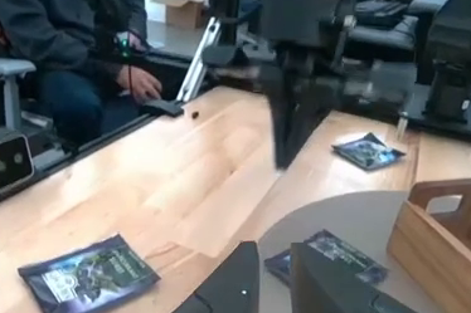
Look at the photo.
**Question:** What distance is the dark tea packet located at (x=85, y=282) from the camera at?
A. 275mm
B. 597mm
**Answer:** A

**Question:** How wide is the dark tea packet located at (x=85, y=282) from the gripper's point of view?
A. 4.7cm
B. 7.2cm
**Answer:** B

